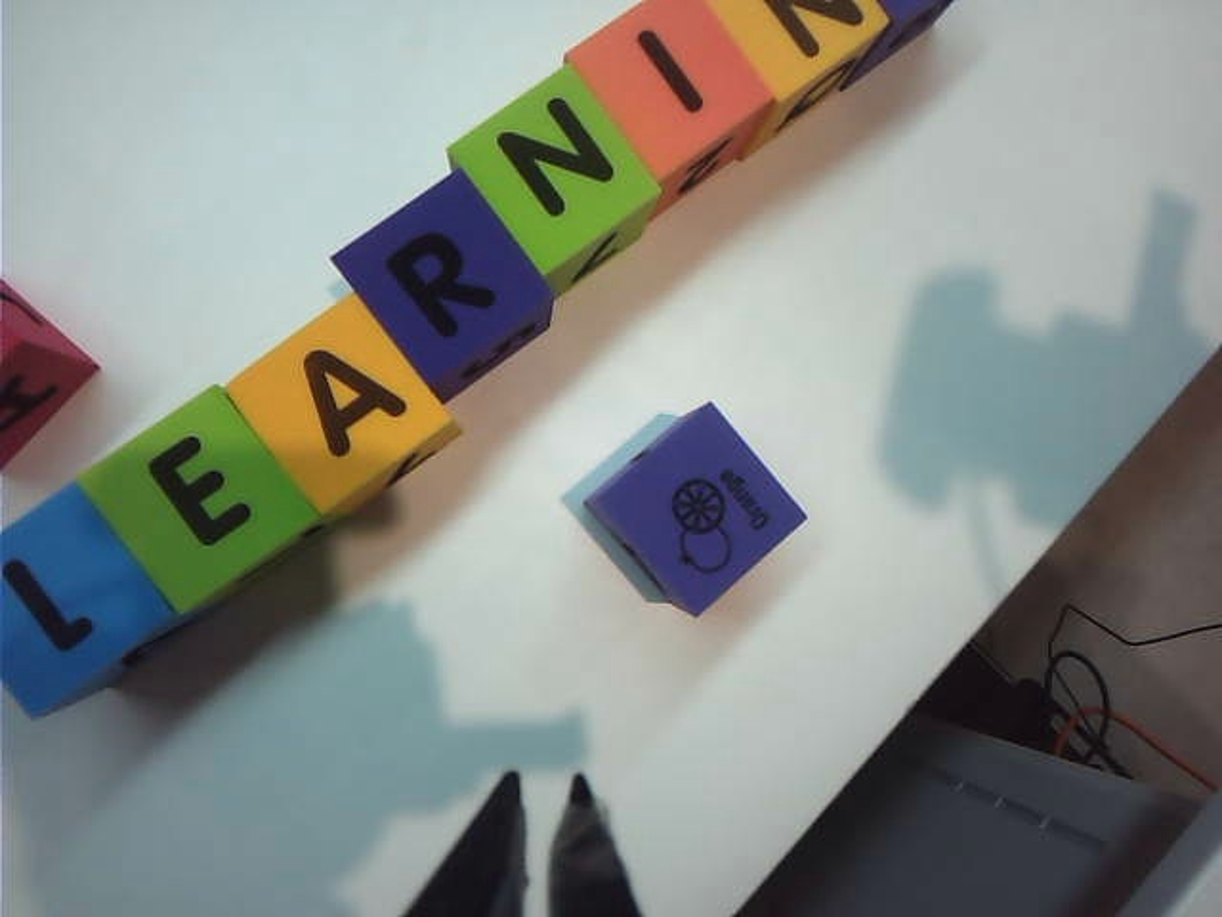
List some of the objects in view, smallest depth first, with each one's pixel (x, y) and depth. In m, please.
1. blue letter block: [75, 600]; 0.256 m
2. green letter block: [197, 497]; 0.262 m
3. yellow letter block: [338, 405]; 0.268 m
4. purple block: [443, 276]; 0.274 m
5. red letter block: [41, 367]; 0.277 m
6. purple block: [697, 509]; 0.281 m
7. green letter block: [568, 184]; 0.281 m
8. orange letter block: [669, 73]; 0.287 m
9. yellow letter block: [802, 50]; 0.294 m

